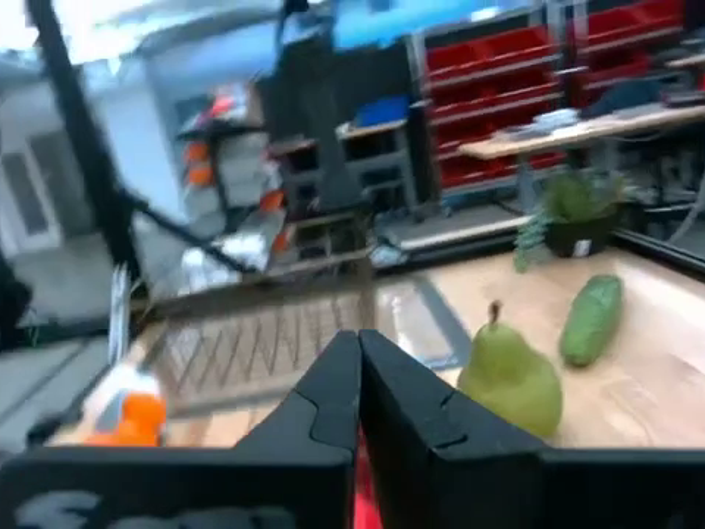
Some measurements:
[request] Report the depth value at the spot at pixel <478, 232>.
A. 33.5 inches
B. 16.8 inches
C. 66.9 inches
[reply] A
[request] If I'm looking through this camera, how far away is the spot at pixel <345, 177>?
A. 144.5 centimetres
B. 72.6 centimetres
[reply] B
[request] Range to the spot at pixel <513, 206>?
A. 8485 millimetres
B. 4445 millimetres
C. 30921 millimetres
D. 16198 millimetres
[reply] B
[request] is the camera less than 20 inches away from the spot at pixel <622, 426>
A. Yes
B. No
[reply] A
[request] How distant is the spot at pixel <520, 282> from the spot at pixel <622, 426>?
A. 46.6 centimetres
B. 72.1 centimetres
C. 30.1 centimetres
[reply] C
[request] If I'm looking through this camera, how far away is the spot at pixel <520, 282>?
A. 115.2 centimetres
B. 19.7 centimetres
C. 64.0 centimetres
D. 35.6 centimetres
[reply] C
